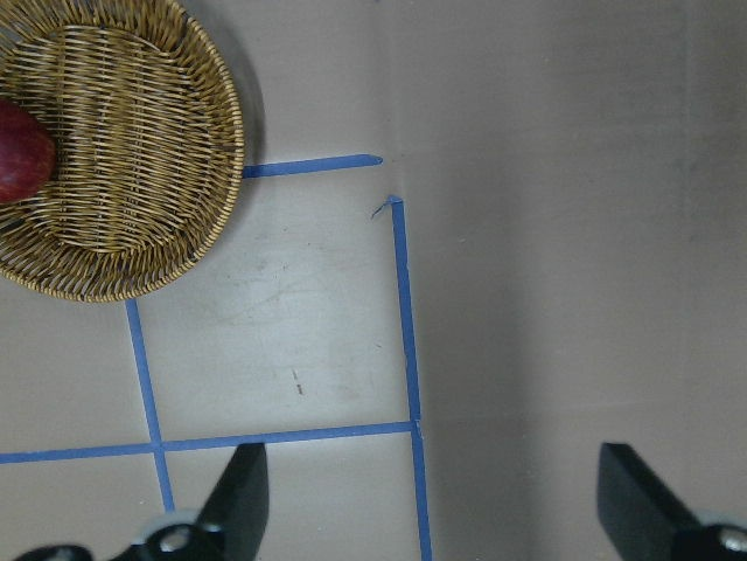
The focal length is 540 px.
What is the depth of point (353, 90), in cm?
43.5
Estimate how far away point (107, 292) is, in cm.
43.3
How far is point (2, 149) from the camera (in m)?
0.37
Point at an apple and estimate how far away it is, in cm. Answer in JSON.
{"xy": [27, 145], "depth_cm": 38.7}
